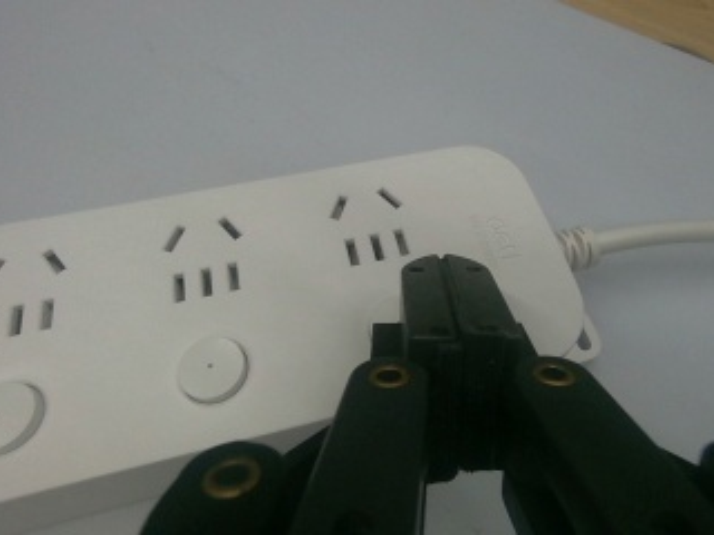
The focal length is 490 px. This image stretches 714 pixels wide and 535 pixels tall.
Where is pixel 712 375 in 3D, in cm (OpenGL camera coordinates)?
(10.5, -3.2, -13.5)

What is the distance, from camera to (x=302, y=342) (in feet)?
0.36

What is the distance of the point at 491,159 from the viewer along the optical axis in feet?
0.44

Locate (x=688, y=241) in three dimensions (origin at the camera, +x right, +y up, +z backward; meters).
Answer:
(0.100, 0.008, -0.139)

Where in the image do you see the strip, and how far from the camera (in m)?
(195,279), 0.119 m

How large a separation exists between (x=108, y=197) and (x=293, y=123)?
70 mm

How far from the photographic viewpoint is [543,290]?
4.54 inches

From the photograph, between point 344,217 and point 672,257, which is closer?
point 344,217

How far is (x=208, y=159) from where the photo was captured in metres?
0.18

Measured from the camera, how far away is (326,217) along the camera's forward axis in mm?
127

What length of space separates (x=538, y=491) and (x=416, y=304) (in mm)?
34

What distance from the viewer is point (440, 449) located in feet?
0.26

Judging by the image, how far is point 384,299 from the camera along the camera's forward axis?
4.52 inches

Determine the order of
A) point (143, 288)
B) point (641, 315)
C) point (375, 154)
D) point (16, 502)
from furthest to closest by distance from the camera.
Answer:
point (375, 154) > point (641, 315) > point (143, 288) > point (16, 502)

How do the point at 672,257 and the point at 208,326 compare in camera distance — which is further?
the point at 672,257

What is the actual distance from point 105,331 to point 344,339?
54 mm

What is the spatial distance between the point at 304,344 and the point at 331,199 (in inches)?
1.59

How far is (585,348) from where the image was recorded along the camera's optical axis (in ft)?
0.45
